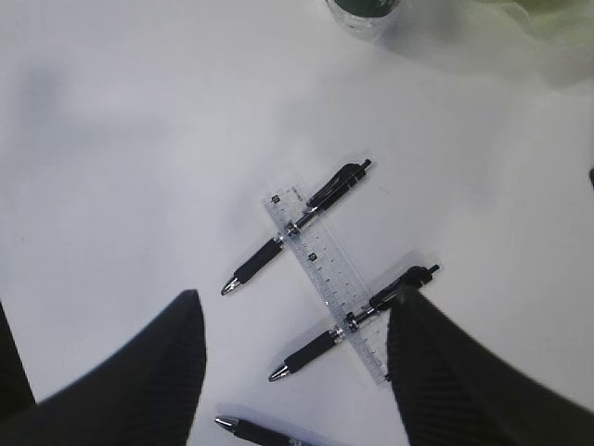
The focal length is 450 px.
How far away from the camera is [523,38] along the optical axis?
36.4cm

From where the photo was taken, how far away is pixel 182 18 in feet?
1.17

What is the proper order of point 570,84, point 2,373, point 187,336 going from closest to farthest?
1. point 187,336
2. point 2,373
3. point 570,84

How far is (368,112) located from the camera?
35.3 cm

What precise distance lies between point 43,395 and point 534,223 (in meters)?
0.38

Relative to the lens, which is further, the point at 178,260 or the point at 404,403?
the point at 178,260

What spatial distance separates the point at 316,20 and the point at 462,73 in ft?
0.40

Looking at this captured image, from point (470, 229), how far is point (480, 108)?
95 millimetres

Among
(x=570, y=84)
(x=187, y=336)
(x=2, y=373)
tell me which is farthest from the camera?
(x=570, y=84)

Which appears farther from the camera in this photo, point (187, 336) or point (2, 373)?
point (2, 373)

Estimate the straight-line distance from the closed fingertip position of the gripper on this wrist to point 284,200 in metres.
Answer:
0.23

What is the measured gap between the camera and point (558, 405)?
69 millimetres

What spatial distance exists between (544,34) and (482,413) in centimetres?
38.1

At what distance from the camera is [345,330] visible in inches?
13.11

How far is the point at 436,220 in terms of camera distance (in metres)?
0.35

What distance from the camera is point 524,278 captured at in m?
0.34

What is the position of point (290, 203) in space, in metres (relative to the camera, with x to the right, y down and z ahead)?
(-0.007, -0.001, 0.343)

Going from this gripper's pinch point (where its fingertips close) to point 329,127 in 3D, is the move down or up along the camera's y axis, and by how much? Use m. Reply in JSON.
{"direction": "up", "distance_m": 0.085}

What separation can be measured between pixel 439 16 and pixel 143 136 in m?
0.25

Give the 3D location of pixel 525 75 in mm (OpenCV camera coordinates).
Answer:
(179, -102, 361)

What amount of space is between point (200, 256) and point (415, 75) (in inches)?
8.53

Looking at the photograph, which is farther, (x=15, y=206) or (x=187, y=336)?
(x=15, y=206)

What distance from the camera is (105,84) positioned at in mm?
350

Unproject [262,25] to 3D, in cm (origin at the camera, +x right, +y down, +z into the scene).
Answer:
(-2.9, -14.0, 35.7)

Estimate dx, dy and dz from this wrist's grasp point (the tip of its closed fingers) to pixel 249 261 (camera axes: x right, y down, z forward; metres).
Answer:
(-0.035, 0.015, 0.210)

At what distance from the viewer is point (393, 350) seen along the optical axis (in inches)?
4.49

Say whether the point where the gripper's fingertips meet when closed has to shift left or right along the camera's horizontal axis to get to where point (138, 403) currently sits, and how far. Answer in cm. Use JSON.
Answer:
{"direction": "left", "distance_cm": 2.4}
